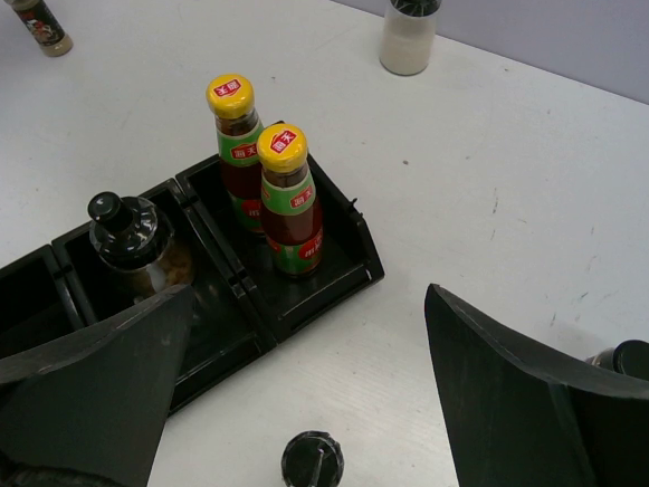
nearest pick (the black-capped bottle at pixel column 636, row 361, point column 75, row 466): point column 75, row 466
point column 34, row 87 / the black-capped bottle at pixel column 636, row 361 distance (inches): 28.0
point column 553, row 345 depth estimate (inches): 16.5
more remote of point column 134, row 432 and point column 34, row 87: point column 34, row 87
